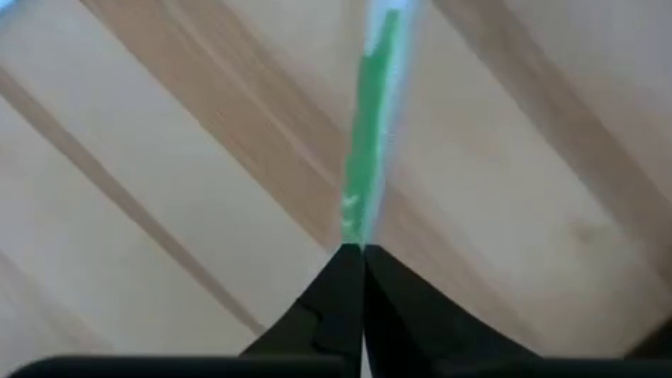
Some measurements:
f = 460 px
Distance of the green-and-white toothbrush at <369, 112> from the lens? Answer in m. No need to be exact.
0.16 m
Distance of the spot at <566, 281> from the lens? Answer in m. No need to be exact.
0.18 m
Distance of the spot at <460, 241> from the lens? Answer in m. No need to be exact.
0.18 m
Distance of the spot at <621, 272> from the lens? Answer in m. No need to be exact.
0.18 m
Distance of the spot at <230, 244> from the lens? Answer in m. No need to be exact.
0.17 m
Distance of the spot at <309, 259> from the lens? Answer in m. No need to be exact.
0.17 m
